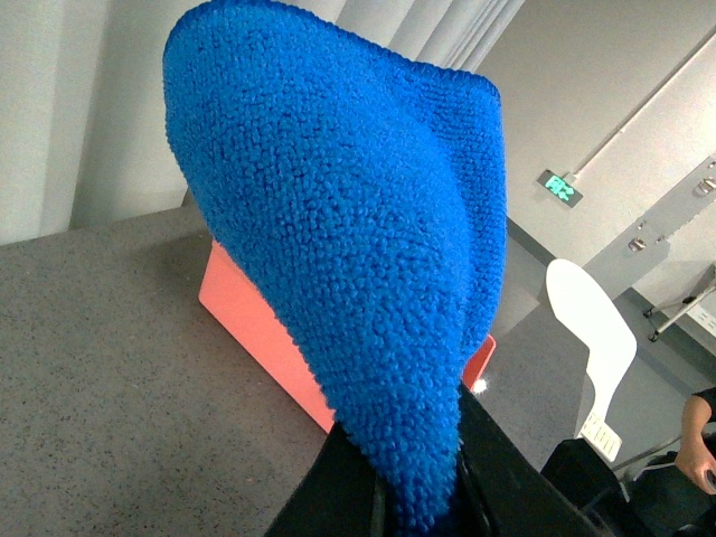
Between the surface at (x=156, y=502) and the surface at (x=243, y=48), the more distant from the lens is the surface at (x=156, y=502).
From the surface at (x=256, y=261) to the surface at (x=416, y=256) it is 30 mm.
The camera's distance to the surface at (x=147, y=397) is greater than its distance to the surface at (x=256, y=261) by 348 mm.
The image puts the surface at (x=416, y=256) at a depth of 77 mm.
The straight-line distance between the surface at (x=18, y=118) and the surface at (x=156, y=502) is 351 mm.
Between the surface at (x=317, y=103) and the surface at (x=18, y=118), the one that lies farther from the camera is the surface at (x=18, y=118).
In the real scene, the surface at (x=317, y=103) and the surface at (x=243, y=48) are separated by 22 mm, point to point.
